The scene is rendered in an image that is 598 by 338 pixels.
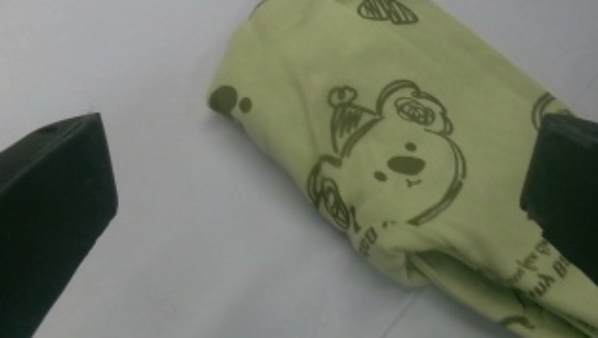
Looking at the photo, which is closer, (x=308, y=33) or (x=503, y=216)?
(x=503, y=216)

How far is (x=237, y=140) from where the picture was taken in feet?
0.72

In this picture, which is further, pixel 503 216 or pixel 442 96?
pixel 442 96

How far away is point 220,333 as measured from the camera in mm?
176

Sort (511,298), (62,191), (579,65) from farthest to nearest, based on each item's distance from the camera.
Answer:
(579,65), (511,298), (62,191)

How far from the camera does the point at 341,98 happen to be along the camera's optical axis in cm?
19.6

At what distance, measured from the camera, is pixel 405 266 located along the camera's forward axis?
17.0 cm

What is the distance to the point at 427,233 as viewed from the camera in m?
0.16

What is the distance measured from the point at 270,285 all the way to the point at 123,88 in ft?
0.45

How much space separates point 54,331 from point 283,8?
0.18 m

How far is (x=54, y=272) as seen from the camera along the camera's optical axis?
0.225 feet

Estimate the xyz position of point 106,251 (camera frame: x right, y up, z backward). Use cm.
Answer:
(-8.9, -3.8, -18.7)

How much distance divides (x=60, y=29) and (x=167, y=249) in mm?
157

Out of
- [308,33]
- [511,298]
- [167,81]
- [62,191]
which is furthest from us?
[167,81]

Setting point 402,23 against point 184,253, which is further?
point 402,23

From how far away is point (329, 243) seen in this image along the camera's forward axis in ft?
0.65

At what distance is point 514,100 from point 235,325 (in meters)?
0.17

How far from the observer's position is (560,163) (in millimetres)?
79

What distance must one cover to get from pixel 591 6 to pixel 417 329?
9.91 inches

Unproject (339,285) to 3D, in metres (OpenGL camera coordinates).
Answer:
(0.018, -0.053, -0.189)

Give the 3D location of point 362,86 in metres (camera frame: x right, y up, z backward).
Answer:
(0.030, 0.040, -0.200)

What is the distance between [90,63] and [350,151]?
0.16 meters

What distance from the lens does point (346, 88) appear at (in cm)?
19.8
